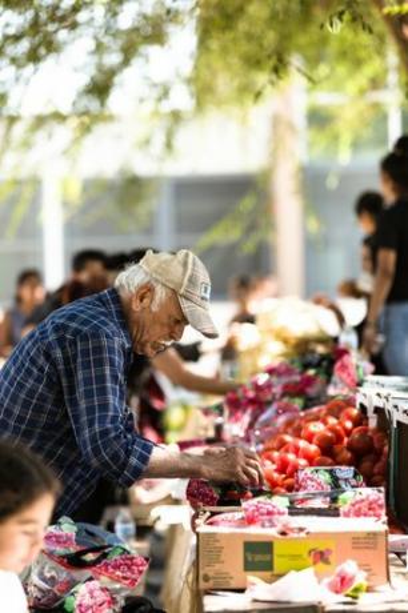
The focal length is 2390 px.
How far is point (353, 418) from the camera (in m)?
9.005
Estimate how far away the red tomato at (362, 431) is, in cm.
865.6
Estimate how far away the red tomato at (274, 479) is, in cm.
802.0
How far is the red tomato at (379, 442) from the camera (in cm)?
844.0
